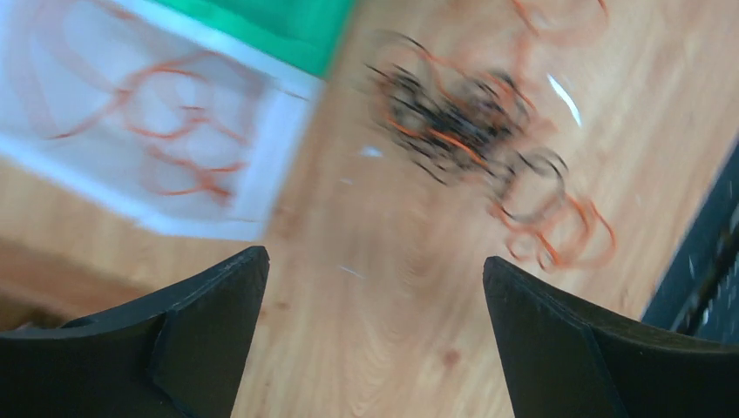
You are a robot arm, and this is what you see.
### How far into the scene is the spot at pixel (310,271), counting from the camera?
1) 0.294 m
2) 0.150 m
1)

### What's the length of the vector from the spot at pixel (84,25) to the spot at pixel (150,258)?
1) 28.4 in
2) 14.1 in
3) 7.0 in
3)

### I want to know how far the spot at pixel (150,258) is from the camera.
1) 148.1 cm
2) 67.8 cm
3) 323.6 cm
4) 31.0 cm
4)

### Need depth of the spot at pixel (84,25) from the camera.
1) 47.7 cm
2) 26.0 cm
2)

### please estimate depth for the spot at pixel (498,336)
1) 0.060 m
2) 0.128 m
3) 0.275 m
2)

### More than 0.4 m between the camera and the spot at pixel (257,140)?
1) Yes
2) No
2)

